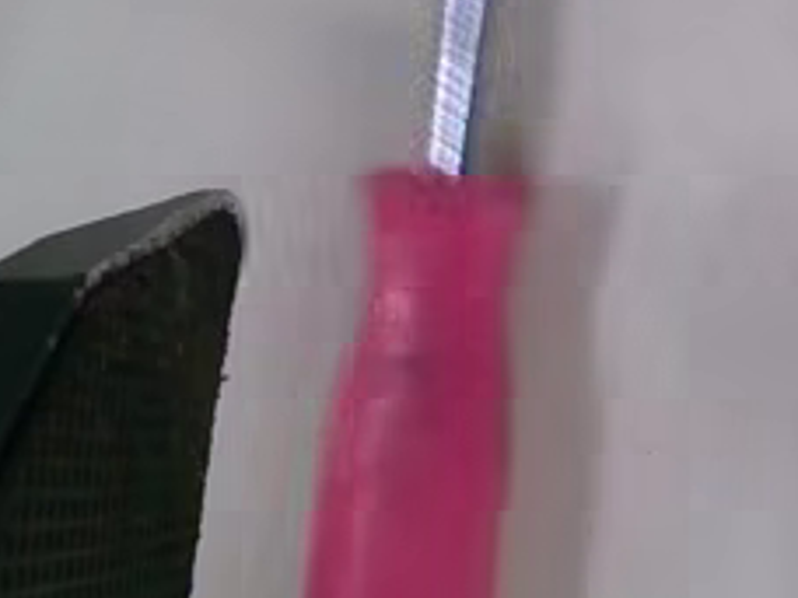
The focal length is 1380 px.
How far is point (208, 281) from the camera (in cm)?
9.7
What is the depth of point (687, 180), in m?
0.155
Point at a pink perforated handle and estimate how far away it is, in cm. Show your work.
Pixel: (411, 494)
Edge pixels: (313, 549), (490, 571)
Span in pixels = sqrt((490 - 313)^2 + (571 - 549)^2) = 178 px
Physical span: about 2.0 cm
Distance = focal length * physical span / span in pixels = 1380 * 2.0 / 178 = 15.5 cm
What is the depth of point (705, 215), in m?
0.155
